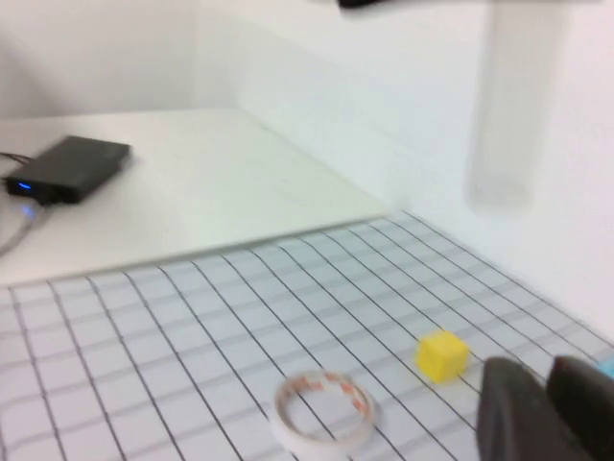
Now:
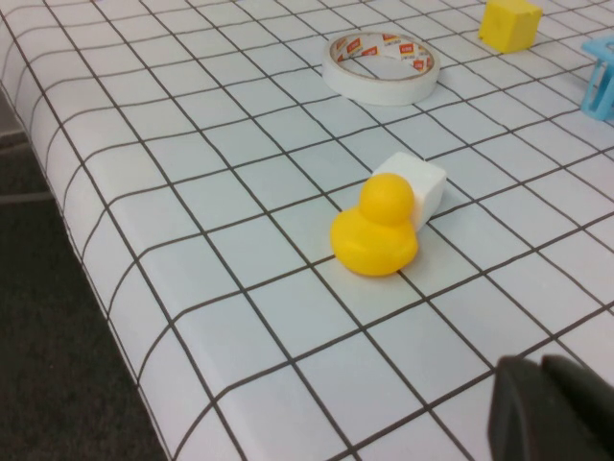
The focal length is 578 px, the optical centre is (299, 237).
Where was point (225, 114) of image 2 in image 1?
out of view
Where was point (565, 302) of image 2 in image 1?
out of view
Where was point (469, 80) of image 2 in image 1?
[402, 421]
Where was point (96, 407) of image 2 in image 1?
out of view
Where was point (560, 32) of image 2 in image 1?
[489, 350]
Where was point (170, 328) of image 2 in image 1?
out of view
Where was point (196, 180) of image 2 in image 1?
out of view
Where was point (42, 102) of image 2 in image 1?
out of view
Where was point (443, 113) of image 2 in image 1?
out of view
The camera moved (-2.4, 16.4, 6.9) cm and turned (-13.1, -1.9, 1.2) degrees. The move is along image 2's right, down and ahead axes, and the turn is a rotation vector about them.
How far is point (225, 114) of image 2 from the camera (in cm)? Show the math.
In image 1: out of view, so can't triangulate
Estimated depth: about 39.7 cm
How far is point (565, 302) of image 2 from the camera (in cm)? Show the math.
In image 1: out of view, so can't triangulate
Estimated depth: about 29.8 cm
